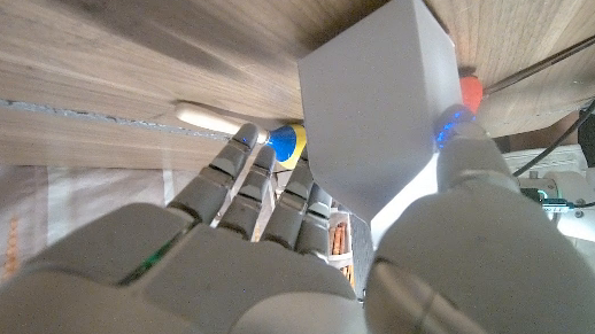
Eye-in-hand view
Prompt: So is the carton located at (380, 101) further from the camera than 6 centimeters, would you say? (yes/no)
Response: yes

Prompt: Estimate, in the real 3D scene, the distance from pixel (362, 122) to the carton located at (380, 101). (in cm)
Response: ~1.2 centimeters

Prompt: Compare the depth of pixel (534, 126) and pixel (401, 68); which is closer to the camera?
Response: pixel (401, 68)

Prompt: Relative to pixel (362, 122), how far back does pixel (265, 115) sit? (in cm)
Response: ~17.3 centimeters

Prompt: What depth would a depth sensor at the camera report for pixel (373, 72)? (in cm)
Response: ~12.4 centimeters

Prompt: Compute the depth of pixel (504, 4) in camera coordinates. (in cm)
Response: ~15.4 centimeters

